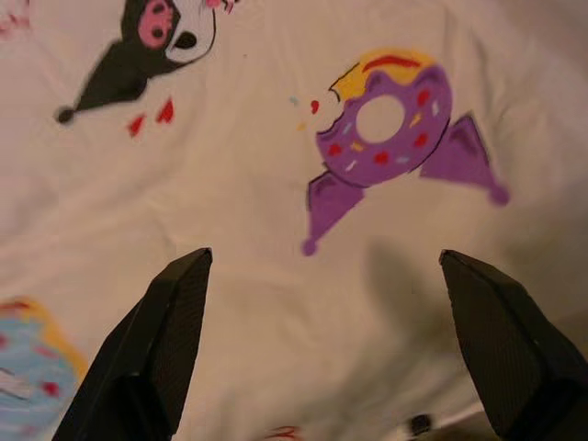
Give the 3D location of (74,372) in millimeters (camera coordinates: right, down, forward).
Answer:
(-136, 97, 228)

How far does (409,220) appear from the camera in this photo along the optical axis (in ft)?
0.586

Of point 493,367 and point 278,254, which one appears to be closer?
point 493,367

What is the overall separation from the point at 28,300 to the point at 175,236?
12.7 centimetres

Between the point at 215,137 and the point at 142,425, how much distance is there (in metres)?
0.190

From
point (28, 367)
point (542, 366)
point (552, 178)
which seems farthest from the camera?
point (28, 367)

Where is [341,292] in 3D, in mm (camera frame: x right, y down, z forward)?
(23, 38, 186)

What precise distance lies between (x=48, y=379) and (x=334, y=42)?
27.1cm

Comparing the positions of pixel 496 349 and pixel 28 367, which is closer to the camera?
pixel 496 349

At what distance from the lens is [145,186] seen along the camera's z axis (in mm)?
250

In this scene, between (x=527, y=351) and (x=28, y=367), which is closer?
(x=527, y=351)

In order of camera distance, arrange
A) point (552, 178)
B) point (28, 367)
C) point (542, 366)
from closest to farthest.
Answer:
point (542, 366)
point (552, 178)
point (28, 367)

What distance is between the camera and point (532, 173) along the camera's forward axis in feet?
0.557

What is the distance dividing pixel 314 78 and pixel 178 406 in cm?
18.8

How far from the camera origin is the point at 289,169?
0.212 meters

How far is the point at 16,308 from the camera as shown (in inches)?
10.21

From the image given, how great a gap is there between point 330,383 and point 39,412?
181mm

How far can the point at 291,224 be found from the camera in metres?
0.205

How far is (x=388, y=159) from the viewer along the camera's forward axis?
19.7 cm

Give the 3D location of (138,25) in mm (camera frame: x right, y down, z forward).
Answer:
(-120, -146, 284)

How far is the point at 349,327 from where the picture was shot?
0.186 metres

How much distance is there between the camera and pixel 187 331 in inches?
3.38
